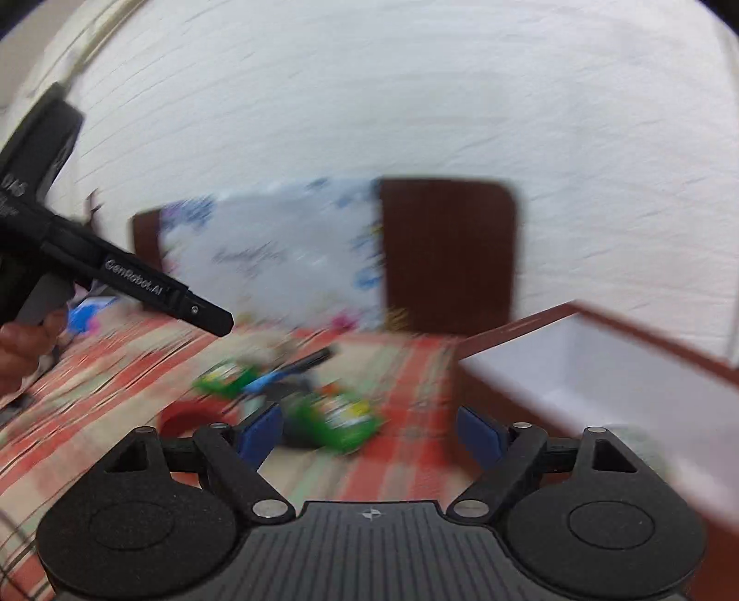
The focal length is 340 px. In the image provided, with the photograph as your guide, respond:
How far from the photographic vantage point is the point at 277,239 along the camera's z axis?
48.8 centimetres

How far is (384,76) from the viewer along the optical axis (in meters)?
0.377

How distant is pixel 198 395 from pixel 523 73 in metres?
0.610

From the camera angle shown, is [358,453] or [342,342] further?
[342,342]

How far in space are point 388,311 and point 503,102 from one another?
32.9 centimetres

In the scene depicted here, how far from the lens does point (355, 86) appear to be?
1.285ft

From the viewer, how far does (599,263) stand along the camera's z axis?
39.3cm

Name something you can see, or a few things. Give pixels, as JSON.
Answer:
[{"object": "box", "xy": [601, 379]}]

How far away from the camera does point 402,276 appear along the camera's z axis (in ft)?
1.502

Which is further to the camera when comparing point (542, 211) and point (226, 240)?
point (226, 240)

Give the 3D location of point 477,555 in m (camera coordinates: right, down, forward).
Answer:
(0.016, 0.036, 0.044)

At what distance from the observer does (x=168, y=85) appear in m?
0.458

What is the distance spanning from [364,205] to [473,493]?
42.7cm

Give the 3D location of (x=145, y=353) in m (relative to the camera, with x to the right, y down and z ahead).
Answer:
(-0.438, 0.052, 0.550)

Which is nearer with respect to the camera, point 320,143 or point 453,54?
point 453,54

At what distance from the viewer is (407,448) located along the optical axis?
0.324m

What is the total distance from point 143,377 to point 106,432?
149 mm

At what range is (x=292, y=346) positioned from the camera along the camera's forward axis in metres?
0.543
